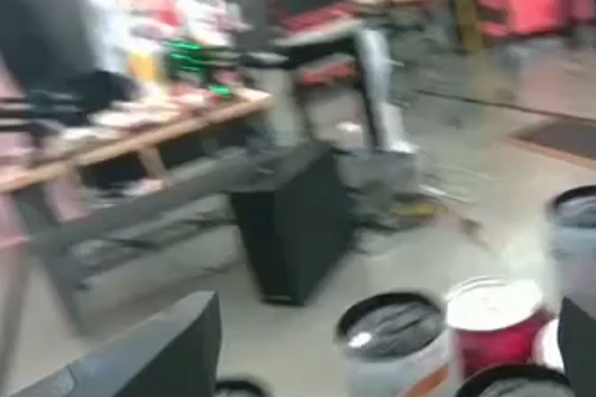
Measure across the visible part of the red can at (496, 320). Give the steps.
Physical size ≈ 5.2 cm
Edge pixels: (454, 330), (546, 310)
Apparent size = √((546 − 454)² + (330 − 310)²) = 94 px
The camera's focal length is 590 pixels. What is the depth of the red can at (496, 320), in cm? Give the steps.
Distance from the camera = focal length × physical size / apparent size = 590 × 5.2 / 94 = 32.6 cm
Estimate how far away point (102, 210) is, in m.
2.626
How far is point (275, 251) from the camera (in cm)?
239.3
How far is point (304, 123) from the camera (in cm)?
343.7
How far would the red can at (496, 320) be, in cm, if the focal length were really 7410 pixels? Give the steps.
Distance from the camera = focal length × physical size / apparent size = 7410 × 5.2 / 94 = 409.9 cm
